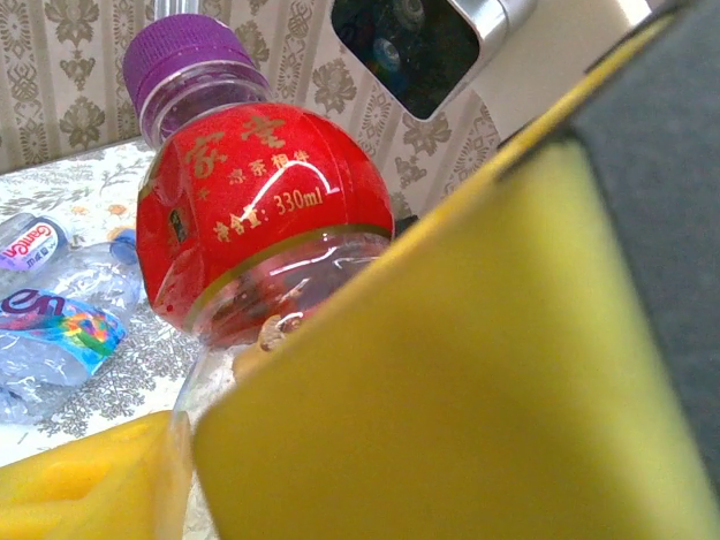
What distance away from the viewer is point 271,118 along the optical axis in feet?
0.289

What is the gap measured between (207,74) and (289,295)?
5.7cm

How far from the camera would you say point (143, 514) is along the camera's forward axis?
0.246 ft

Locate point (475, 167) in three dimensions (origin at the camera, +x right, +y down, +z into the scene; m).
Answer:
(0.149, -0.133, 0.579)

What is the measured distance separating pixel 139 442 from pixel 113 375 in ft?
1.085

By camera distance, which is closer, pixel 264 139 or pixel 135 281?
pixel 264 139

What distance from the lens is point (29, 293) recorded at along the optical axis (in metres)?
0.342

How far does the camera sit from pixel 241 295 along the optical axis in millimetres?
81

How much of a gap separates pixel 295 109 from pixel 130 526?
8.2cm

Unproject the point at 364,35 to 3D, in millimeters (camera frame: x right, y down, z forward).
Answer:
(1, -61, 116)

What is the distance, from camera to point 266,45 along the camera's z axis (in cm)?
62.2

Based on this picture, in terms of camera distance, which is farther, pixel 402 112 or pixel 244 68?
pixel 402 112

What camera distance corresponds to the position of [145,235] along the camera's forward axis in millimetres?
90

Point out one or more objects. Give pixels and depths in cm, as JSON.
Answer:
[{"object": "red bottle", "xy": [264, 212], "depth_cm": 7.9}]

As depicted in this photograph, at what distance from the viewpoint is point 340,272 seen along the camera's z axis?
8.6 centimetres

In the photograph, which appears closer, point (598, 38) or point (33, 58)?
point (598, 38)

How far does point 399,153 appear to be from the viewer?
2.016 feet
